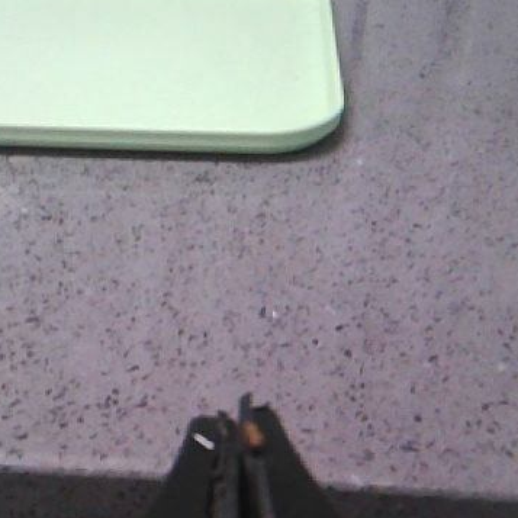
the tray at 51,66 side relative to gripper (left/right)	left
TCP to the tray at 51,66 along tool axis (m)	0.29
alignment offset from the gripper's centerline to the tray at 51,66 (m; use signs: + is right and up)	-0.09, 0.04
